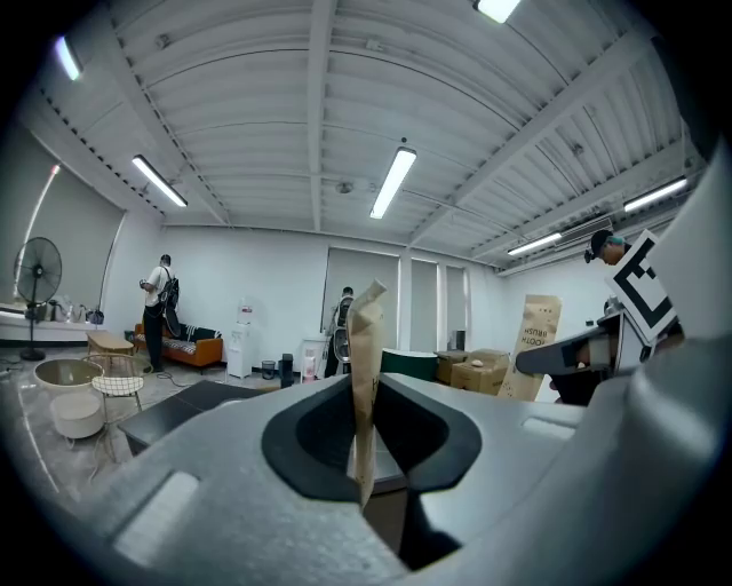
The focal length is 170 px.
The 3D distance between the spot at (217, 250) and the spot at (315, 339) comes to 2.81 metres.
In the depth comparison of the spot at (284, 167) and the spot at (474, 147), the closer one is the spot at (474, 147).
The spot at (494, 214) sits 2.50 metres from the camera.
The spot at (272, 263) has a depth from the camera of 3.17 metres.
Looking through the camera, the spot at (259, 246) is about 3.15 metres away.
